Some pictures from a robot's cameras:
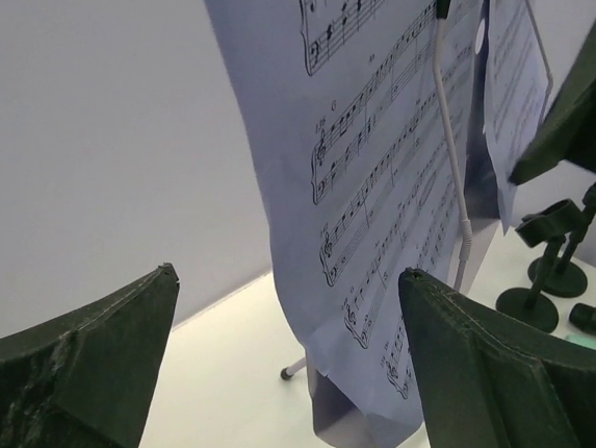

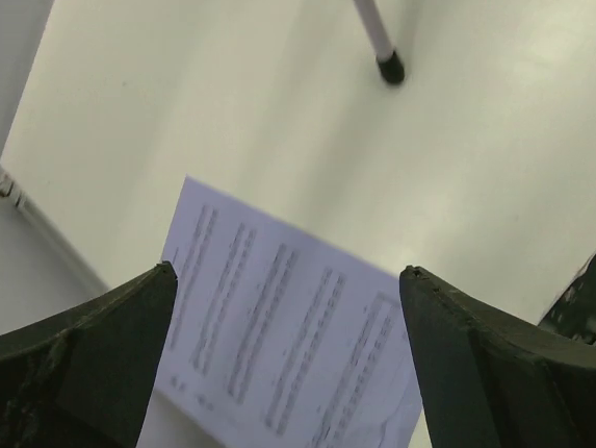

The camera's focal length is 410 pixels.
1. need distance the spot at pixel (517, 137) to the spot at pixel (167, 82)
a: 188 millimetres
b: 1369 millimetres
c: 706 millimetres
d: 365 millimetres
d
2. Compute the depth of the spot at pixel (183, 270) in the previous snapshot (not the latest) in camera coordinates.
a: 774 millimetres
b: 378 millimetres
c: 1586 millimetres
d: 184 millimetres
a
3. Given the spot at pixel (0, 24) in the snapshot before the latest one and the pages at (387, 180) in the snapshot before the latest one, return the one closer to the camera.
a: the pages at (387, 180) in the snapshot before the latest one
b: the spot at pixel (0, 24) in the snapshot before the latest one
a
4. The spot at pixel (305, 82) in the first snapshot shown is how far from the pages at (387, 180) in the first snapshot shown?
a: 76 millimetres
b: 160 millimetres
a
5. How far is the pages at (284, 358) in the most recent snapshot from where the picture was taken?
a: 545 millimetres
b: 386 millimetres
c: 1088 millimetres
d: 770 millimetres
b
